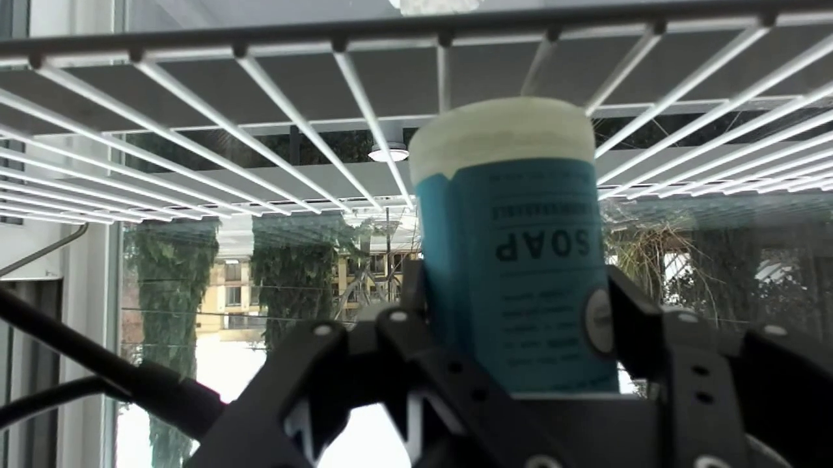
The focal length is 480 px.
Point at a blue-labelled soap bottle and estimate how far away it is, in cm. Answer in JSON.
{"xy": [520, 221], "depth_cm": 13.3}
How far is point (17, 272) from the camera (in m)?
0.361
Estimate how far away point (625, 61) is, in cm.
13.0
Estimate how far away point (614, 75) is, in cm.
13.8
